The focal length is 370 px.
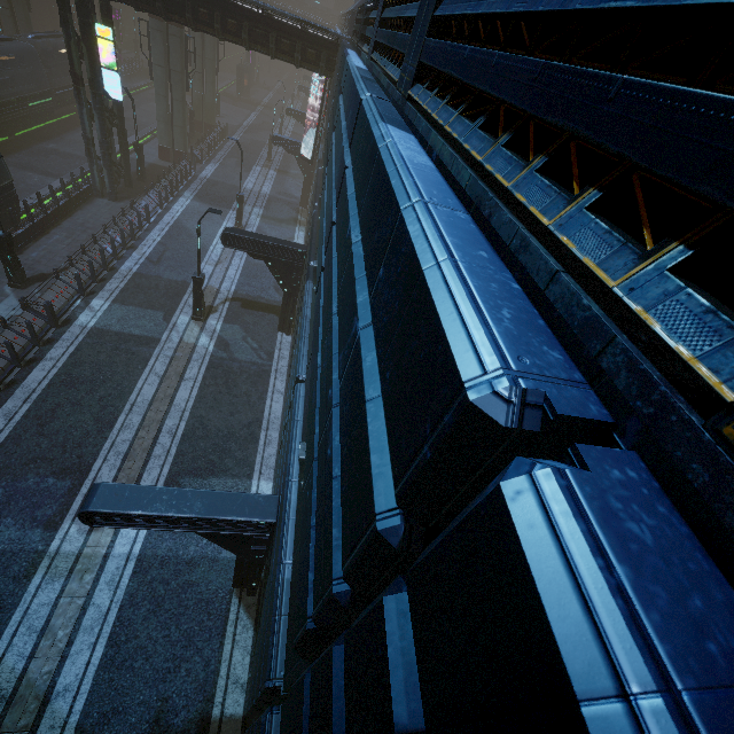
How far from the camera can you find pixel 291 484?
7121 mm

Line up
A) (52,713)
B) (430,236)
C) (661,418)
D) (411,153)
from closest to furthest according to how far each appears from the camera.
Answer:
1. (661,418)
2. (430,236)
3. (411,153)
4. (52,713)

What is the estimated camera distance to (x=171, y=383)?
49.6ft

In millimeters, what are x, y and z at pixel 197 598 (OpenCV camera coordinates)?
(-4735, 6469, 10273)

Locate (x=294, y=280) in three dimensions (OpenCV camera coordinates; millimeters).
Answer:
(-3404, -4048, 17156)

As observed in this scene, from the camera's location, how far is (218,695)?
9000mm

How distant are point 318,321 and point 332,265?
3.40 feet

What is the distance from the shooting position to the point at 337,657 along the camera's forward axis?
82.6 inches

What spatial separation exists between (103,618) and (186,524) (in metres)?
4.95

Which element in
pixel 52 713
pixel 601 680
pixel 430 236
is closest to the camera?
pixel 601 680

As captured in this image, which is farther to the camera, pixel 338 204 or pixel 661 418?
pixel 338 204

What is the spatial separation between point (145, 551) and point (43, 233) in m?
18.9

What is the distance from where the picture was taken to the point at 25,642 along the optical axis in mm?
8711

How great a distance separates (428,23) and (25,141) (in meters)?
39.5

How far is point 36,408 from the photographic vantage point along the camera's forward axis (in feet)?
42.0

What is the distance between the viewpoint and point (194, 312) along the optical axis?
17.9 meters

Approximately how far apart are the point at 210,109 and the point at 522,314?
4737 cm

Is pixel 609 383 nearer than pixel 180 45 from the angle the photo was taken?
Yes

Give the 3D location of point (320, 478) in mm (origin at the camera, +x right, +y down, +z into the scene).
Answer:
(-437, 1053, 3455)

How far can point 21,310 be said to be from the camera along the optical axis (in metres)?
15.6

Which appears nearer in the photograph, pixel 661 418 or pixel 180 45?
pixel 661 418

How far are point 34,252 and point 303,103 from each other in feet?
214

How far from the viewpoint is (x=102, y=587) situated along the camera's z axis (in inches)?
388
